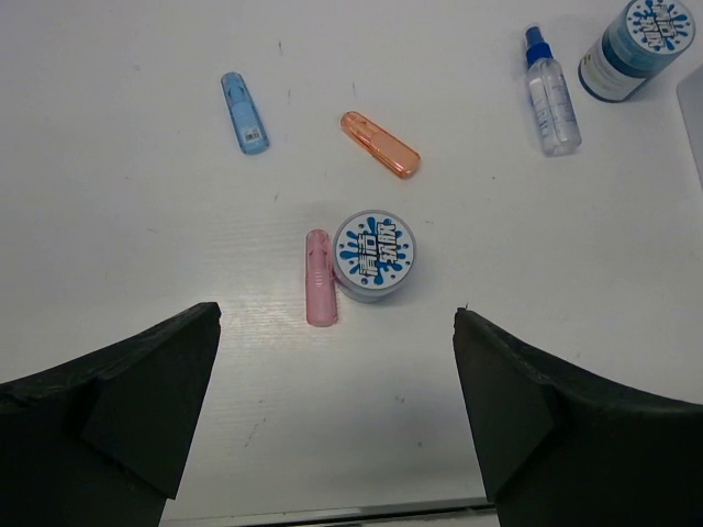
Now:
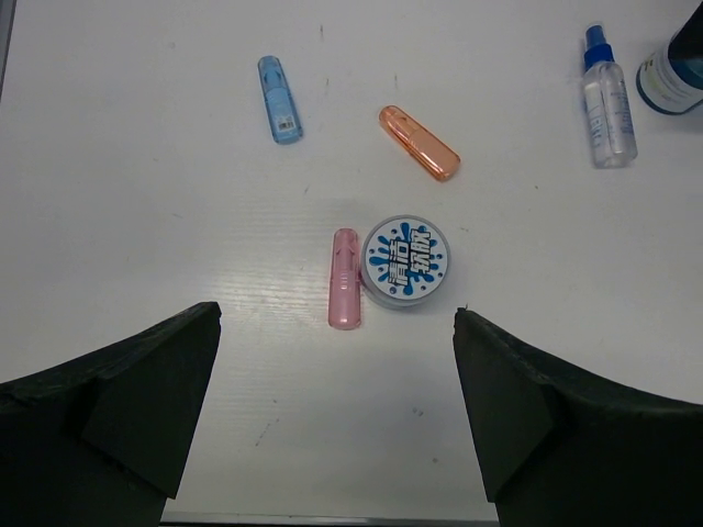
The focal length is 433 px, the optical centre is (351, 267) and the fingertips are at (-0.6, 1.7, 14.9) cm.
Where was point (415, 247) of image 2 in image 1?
[382, 239]
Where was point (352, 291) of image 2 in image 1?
[327, 289]
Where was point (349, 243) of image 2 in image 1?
[321, 243]
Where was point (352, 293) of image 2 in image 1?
[327, 291]
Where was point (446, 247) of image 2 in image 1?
[411, 237]
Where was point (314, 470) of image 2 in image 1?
[304, 465]
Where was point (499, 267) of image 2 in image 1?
[463, 254]
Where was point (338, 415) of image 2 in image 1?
[323, 409]
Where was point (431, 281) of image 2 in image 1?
[399, 270]
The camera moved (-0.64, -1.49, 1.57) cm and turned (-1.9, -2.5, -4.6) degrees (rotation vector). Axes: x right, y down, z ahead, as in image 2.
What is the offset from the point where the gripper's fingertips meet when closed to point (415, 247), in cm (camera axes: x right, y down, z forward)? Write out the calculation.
Same point in image 1: (382, 239)
Lens distortion: small
With the camera's turn undone = (382, 239) rotated by (1.9, 2.5, 4.6) degrees = (404, 228)
Parallax in y = 228 - 247 = -19 px
Pixels from centre = 228 - 267 = -39 px
Depth = (focal length * move down - pixels from centre * move ahead) / parallax = (433 * (-1.49) - (-39) * 1.57) / (-19) = (-645.17 - (-61.23)) / (-19) = -583.94 / (-19) = 30.7 cm
Right of the camera = (x - centre x) * depth / focal length = (415 - 351) * 30.7 / 433 = 4.5 cm
Down from the camera = (y - centre y) * depth / focal length = (247 - 267) * 30.7 / 433 = -1.4 cm
Offset = (right, down, depth) - fingertips = (4.5, -1.4, 30.7) - (-0.6, 1.7, 14.9) = (5.1, -3.1, 15.8) cm
If I closed now, would that point be between the fingertips? no
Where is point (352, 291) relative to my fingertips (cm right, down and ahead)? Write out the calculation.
Same point in image 1: (327, 289)
Lens distortion: small
With the camera's turn undone = (327, 289) rotated by (1.9, 2.5, 4.6) degrees = (345, 273)
Parallax in y = 273 - 291 = -18 px
Pixels from centre = 273 - 267 = 6 px
Depth = (focal length * move down - pixels from centre * move ahead) / parallax = (433 * (-1.49) - 6 * 1.57) / (-18) = (-645.17 - 9.42) / (-18) = -654.59 / (-18) = 36.4 cm
Right of the camera = (x - centre x) * depth / focal length = (352 - 351) * 36.4 / 433 = 0.1 cm
Down from the camera = (y - centre y) * depth / focal length = (291 - 267) * 36.4 / 433 = 2.0 cm
Offset = (right, down, depth) - fingertips = (0.1, 2.0, 36.4) - (-0.6, 1.7, 14.9) = (0.7, 0.3, 21.5) cm
If I closed now, would that point be between the fingertips? no
